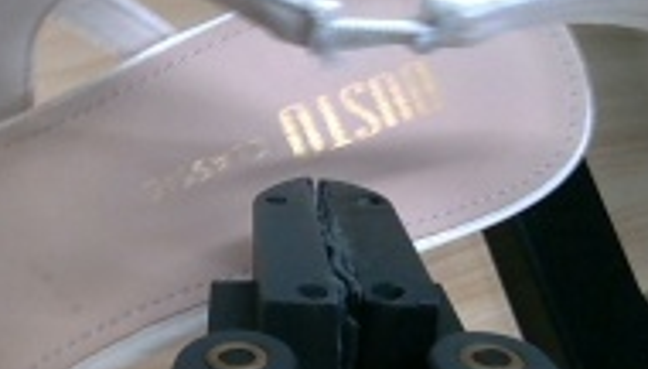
the camera and the white strappy sandal near 80,165 more than 90 millimetres apart? Answer in JSON.
=> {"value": true}
What's the distance to the shoe rack near 612,42 from the camera position in mm? Answer in JSON.
=> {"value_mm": 279}
From the camera, how far is the point at 506,343 in mm? Answer in JSON.
=> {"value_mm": 80}
I'd like the distance from the camera to the point at 642,213. (in mm) Answer in JSON.
=> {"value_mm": 255}
How far are the point at 80,206 and the shoe rack near 612,42 from each other in mm? Answer in JSON.
=> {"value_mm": 209}
The point at 636,223 is further than the point at 622,316 by how much in mm? Answer in JSON.
=> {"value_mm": 37}
Quick one: depth of the point at 124,35 in mm? Answer in JSON.
=> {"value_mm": 164}
Give me the direct distance from the point at 591,333 to the white strappy sandal near 80,165. (in mm) Answer in JSON.
=> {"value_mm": 143}
